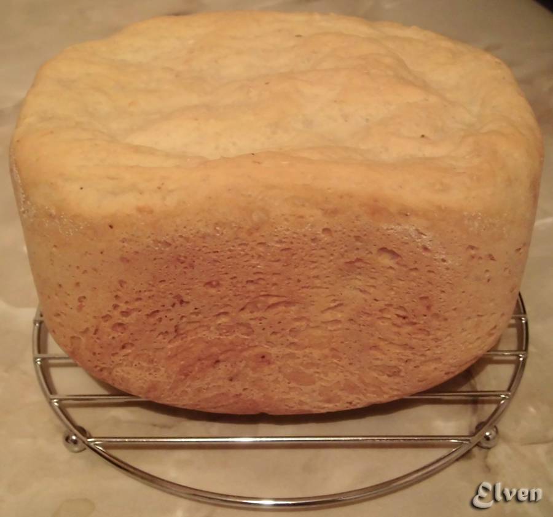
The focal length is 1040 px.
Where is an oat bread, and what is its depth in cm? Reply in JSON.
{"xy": [276, 207], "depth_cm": 34.0}
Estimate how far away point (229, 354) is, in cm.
36.9
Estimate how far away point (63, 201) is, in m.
0.343
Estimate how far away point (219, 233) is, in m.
0.342
